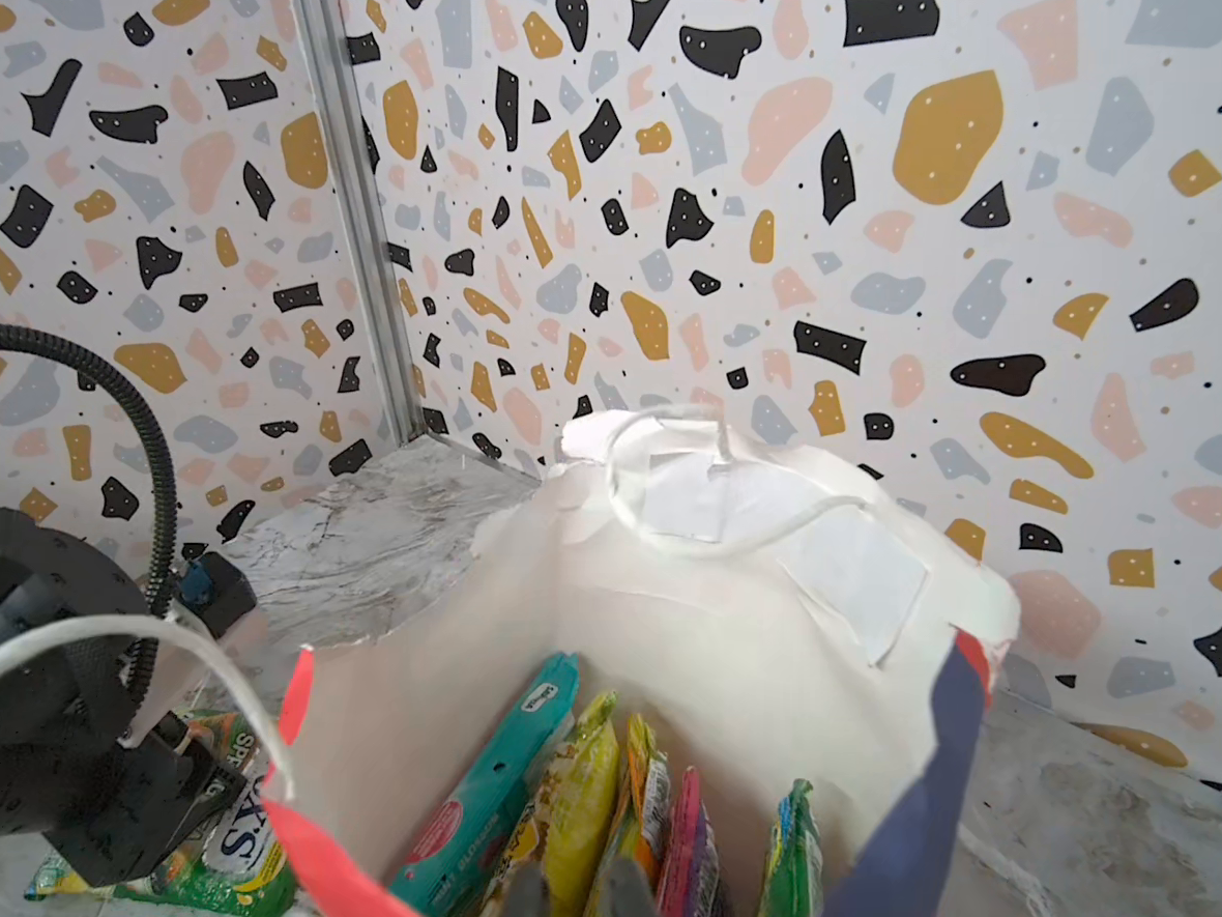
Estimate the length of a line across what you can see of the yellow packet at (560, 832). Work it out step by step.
True span ≈ 3.6 cm
Edge pixels: (521, 816), (600, 849)
Span in pixels = sqrt((600 - 521)^2 + (849 - 816)^2) = 86 px
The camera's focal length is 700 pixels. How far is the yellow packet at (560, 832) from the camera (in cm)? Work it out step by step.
Depth = focal length * true span / span in pixels = 700 * 3.6 / 86 = 29.3 cm
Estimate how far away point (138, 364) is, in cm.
66.5
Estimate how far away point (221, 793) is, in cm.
40.9
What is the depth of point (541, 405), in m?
0.734
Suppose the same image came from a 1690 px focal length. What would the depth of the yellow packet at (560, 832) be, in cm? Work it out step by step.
Depth = focal length * true span / span in pixels = 1690 * 3.6 / 86 = 70.7 cm
